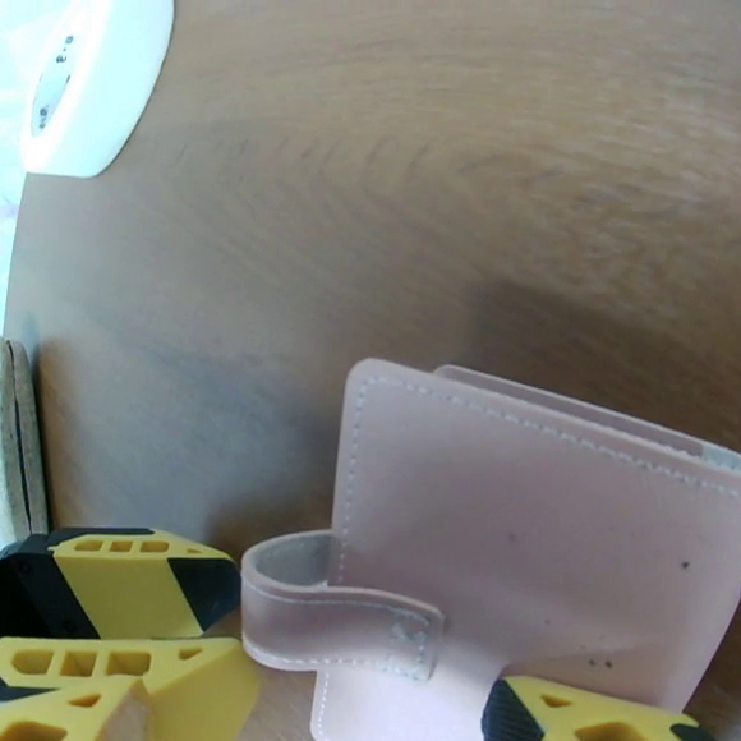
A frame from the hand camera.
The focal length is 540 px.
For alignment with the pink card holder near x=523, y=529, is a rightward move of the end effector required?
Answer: Yes
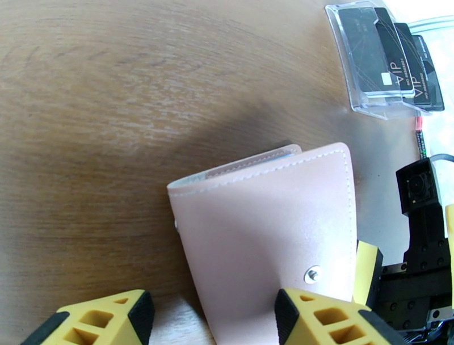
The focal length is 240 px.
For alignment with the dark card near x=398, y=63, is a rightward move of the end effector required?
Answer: Yes
